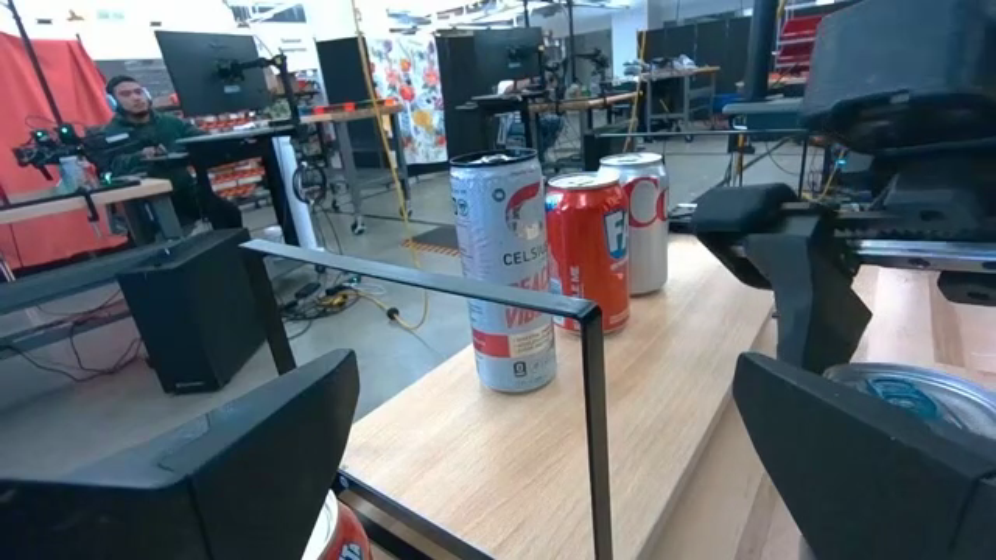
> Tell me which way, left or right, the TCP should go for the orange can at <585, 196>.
Right.
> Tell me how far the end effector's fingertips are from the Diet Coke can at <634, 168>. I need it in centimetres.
36.3 cm.
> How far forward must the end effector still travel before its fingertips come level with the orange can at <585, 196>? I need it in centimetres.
28.1 cm.
